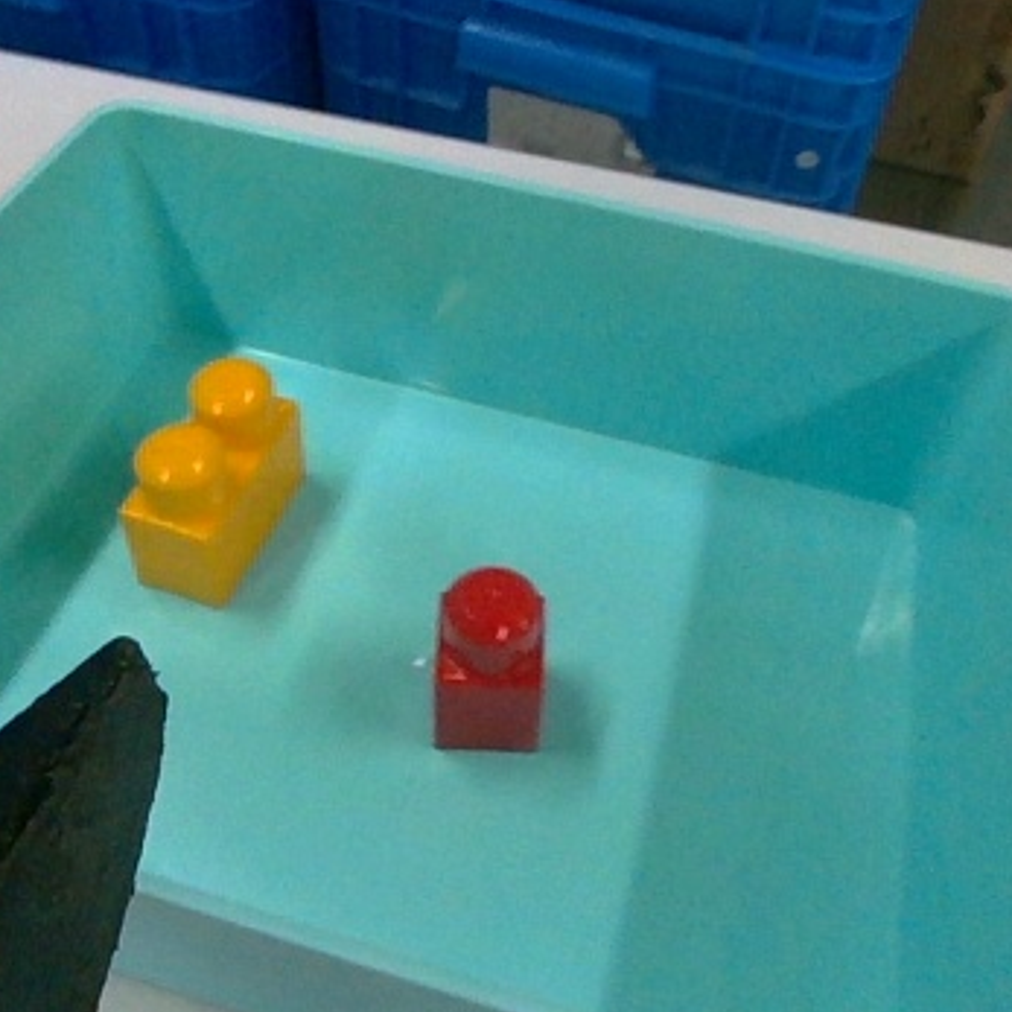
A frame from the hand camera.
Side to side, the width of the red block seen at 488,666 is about 3.0 cm.
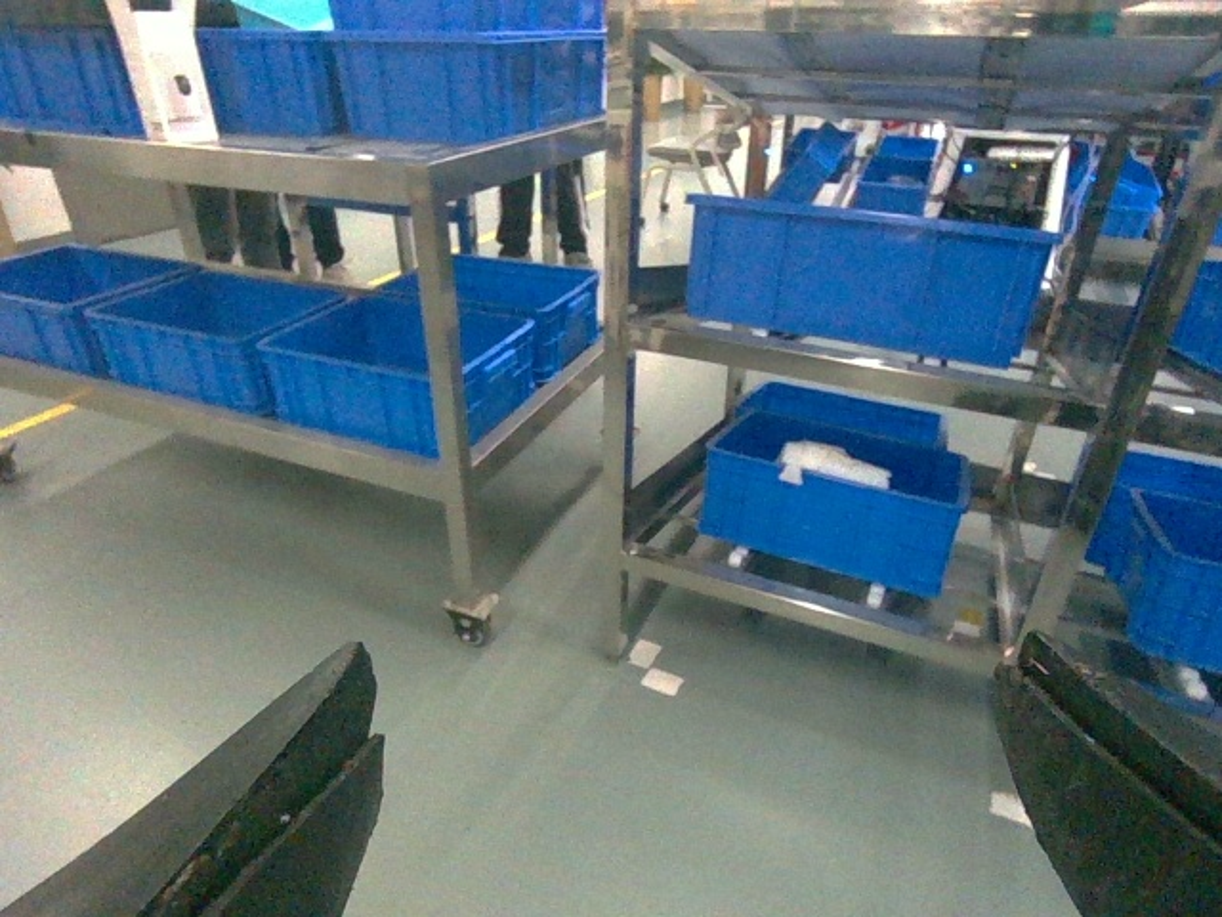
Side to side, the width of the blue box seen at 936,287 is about 16.6 cm.
